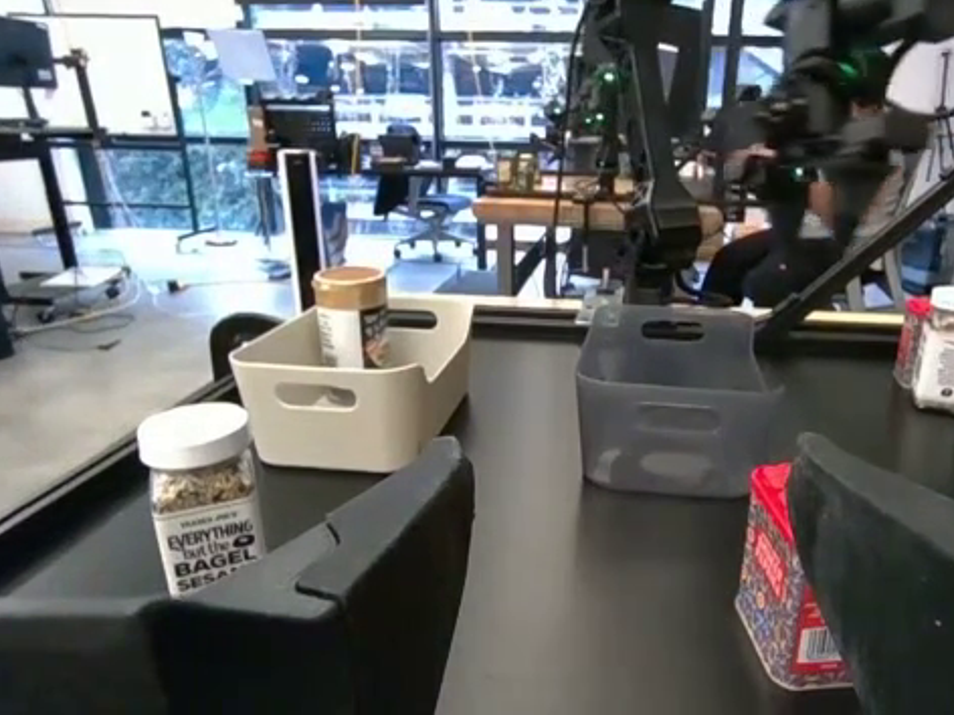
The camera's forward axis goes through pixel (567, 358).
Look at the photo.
Question: What move, in mm along the camera axes (x right, y down, z forward), would bring the gripper's fingertips exactly to the white-lidded jar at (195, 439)?
Answer: -198, 22, 219

